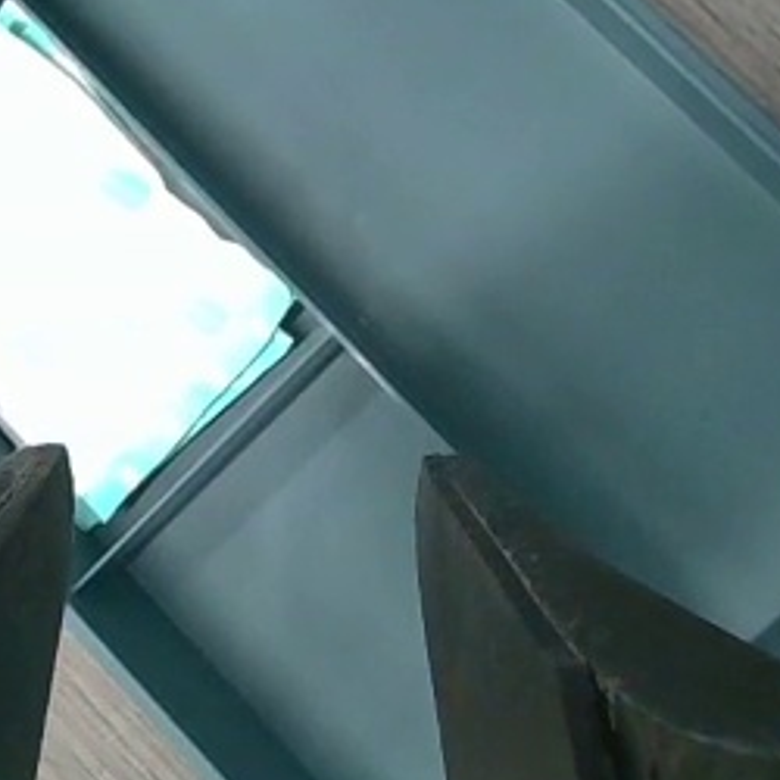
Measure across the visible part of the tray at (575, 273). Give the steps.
Actual size ≈ 15.3 cm
Edges: (90, 638), (685, 42)
Apparent size = √((685 - 90)² + (638 - 42)²) = 842 px
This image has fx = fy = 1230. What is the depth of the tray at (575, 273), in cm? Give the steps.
Distance = focal length · actual size / apparent size = 1230 · 15.3 / 842 = 22.4 cm
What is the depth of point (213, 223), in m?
0.246
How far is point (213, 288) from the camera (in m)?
0.246
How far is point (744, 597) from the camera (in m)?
0.231
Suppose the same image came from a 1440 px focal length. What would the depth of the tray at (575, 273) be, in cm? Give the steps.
Distance = focal length · actual size / apparent size = 1440 · 15.3 / 842 = 26.2 cm
